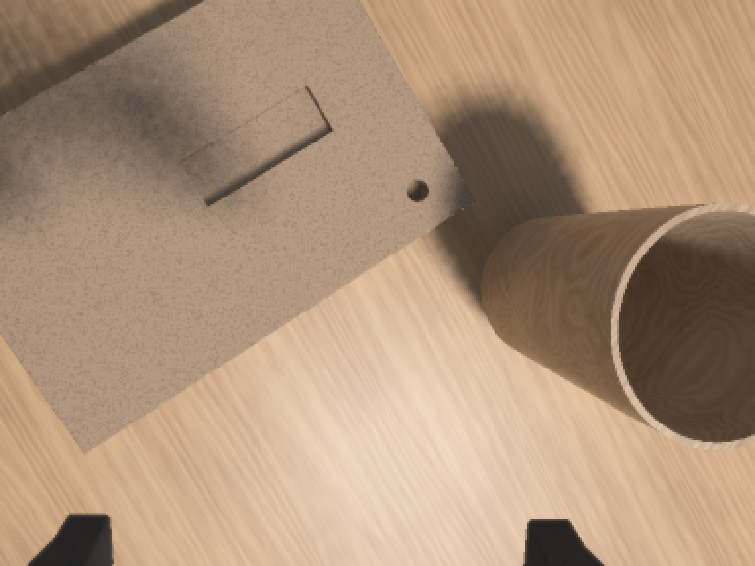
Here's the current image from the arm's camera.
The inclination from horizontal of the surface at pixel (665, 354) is 87 deg.
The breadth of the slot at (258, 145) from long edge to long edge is 1.9cm.
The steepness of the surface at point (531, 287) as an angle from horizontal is 87 deg.
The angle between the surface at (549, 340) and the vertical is 3 deg.
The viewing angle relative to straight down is 16 deg.
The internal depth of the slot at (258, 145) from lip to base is 0.5cm.
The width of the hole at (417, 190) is 0.9cm.
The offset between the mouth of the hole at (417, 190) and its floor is 0.9cm.
